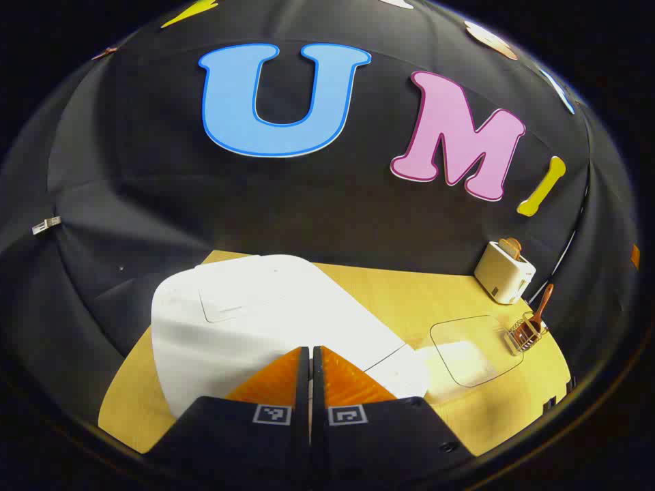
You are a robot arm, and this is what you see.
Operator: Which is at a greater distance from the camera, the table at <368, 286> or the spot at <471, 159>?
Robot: The table at <368, 286> is deeper.
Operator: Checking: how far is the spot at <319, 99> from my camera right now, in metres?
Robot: Estimated at 0.326 m.
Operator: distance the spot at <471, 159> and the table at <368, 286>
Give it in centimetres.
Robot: Around 47.8 cm, point to point.
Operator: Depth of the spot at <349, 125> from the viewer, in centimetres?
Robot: Depth: 36.7 cm.
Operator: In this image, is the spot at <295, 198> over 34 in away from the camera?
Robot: nope
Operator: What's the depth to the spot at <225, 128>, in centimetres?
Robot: Roughly 34.0 cm from the viewpoint.
